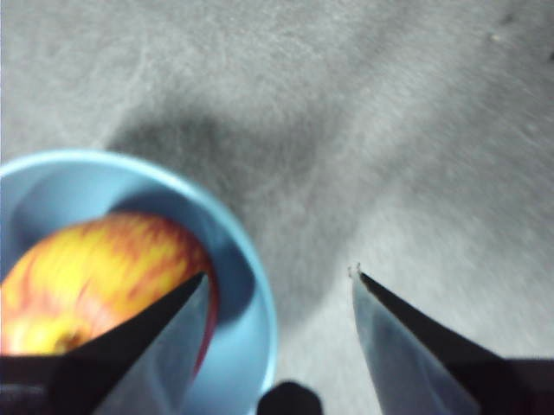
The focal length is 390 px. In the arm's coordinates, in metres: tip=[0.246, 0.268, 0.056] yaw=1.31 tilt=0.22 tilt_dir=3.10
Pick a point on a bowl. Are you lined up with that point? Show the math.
Bowl: pixel (56, 189)
Spot straight below the gripper: (283, 281)
Offset right in the picture ≈ -0.090 m
Offset up in the picture ≈ 0.028 m
Picture right, in the arm's axes = (cos(yaw), sin(yaw)) = (cos(1.31), sin(1.31)) = (0.258, 0.966)
Picture up, in the arm's axes = (-sin(yaw), cos(yaw)) = (-0.966, 0.258)
Move = offset right · picture right + offset up · picture up = -0.090 · (0.258, 0.966) + 0.028 · (-0.966, 0.258) = (-0.050, -0.080) m
New position = tip + move = (0.246, 0.268) + (-0.050, -0.080) = (0.196, 0.188) m
Length of the move = √((-0.050)² + (-0.080)²) = 0.094 m
Lined up (within 0.02 m)? 0.094 ≥ 0.02, so no
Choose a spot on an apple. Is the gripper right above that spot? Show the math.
Apple: pixel (93, 274)
Spot straight below the gripper: (283, 281)
Offset right in the picture ≈ -0.057 m
Offset up in the picture ≈ 0.007 m
Picture right, in the arm's axes = (cos(yaw), sin(yaw)) = (cos(1.31), sin(1.31)) = (0.258, 0.966)
Picture up, in the arm's axes = (-sin(yaw), cos(yaw)) = (-0.966, 0.258)
Move = offset right · picture right + offset up · picture up = -0.057 · (0.258, 0.966) + 0.007 · (-0.966, 0.258) = (-0.021, -0.053) m
New position = tip + move = (0.246, 0.268) + (-0.021, -0.053) = (0.225, 0.215) m
Length of the move = √((-0.021)² + (-0.053)²) = 0.057 m
Lined up (within 0.02 m)? 0.057 ≥ 0.02, so no
